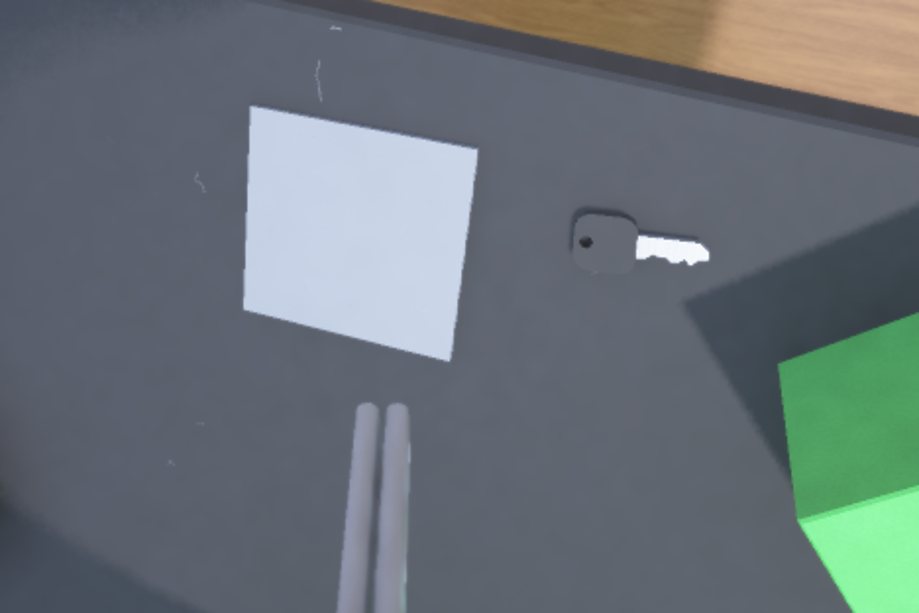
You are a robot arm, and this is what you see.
how much to nudge the hand left or right for the key at column 627, row 244
(Unit: m)
Answer:
0.067 m right.
In this wrist-cam shot, is the spot at column 607, row 521 on the left or the right side of the fingers?
Answer:
Right.
Estimate the straight-line distance from the gripper tips to the tile at column 356, row 228. (Unit: m)
Answer:
About 0.177 m.
The gripper tips — how far from the box at column 916, row 470, in m?
Answer:
About 0.146 m.
Am I, at my fingertips, closer than 0.22 m to the spot at column 487, row 274? True or false?
Answer:
True.
